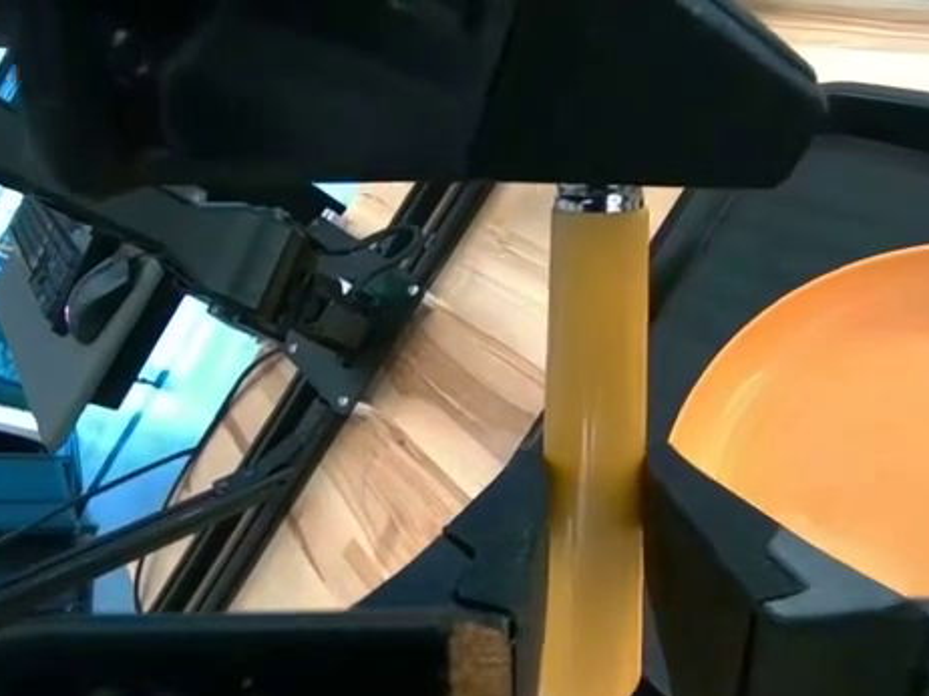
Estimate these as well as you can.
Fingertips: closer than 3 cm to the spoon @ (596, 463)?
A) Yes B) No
A
